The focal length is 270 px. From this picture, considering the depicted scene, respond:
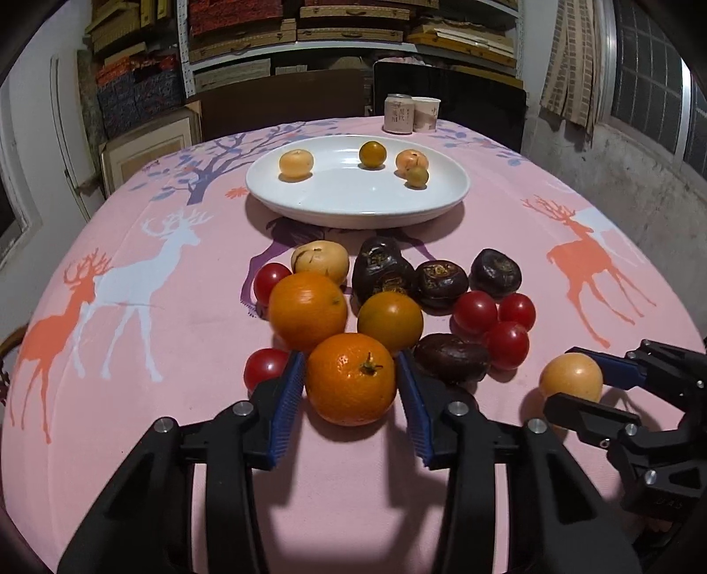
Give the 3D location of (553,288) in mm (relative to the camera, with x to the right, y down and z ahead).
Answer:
(186, -2, 198)

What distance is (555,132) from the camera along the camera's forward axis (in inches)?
41.95

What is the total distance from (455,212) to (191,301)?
276 mm

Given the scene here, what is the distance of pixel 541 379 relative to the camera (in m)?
0.11

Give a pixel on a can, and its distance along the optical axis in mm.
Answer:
[398,114], 486 mm

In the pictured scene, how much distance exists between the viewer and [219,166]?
397 mm

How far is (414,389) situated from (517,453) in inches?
1.71

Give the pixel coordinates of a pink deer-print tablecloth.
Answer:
[442, 508]

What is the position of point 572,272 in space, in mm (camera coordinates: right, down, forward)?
(232, -20, 213)

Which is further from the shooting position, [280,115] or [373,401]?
[280,115]

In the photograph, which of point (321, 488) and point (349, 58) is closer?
point (321, 488)

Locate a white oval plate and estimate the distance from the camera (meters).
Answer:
(309,198), 0.283 meters

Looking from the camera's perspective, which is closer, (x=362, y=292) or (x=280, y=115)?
(x=362, y=292)

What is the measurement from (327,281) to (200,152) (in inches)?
21.75

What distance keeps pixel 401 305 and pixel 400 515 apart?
0.365ft

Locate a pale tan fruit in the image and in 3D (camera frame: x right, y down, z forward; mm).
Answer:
[319, 262], at (-20, -19, 176)

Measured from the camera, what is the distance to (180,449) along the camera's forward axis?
60 millimetres

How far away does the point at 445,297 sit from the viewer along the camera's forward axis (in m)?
0.17

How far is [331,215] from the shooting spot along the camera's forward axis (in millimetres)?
208

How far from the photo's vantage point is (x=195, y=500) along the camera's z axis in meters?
0.09

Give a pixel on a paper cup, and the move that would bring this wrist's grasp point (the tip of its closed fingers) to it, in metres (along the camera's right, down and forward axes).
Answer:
(425,114), offset (0.171, -0.433, 0.370)

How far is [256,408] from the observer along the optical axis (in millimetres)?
77

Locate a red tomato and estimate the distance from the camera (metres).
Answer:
(265, 369), 0.129 metres
